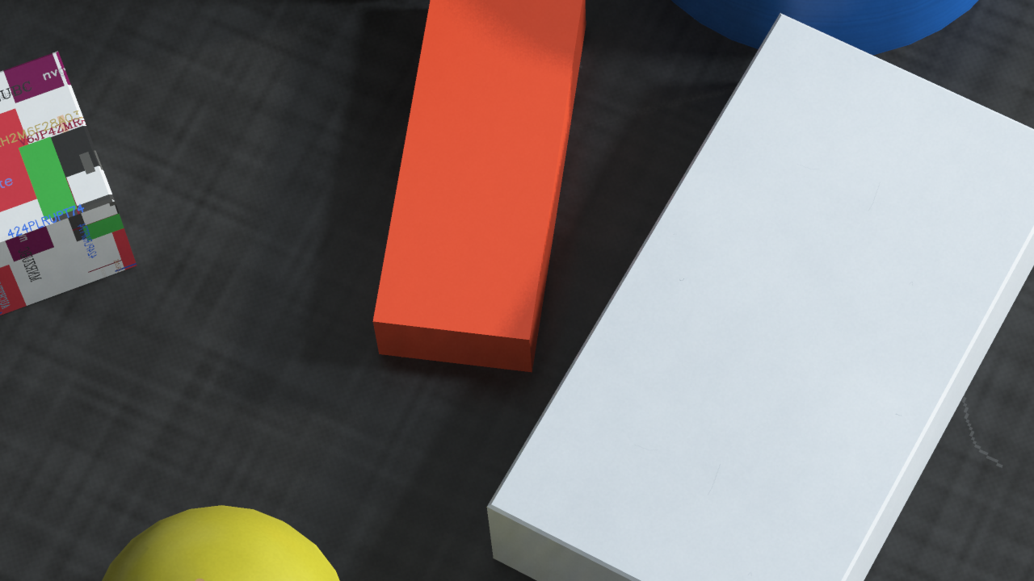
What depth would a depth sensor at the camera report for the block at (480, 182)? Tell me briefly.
Approximately 817 millimeters.

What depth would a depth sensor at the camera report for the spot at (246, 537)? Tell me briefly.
Approximately 744 millimeters.

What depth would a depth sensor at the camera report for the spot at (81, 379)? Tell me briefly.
Approximately 821 millimeters.

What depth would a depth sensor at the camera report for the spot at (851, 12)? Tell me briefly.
Approximately 829 millimeters.

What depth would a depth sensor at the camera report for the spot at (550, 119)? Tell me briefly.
Approximately 824 millimeters.

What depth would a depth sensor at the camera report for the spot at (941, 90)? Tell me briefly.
Approximately 804 millimeters.

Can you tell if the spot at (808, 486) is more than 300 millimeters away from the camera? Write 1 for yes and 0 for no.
1

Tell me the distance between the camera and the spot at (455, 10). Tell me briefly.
Its depth is about 838 millimeters.

